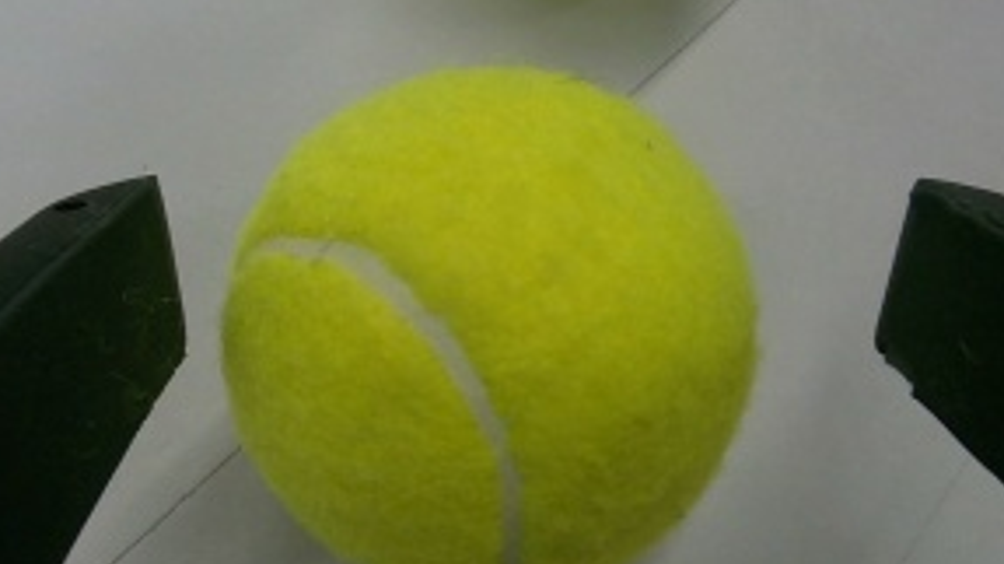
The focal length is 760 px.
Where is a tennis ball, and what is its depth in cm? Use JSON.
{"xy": [491, 324], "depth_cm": 6.9}
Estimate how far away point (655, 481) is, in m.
0.076
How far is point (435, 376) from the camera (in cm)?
7.0
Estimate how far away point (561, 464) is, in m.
0.071
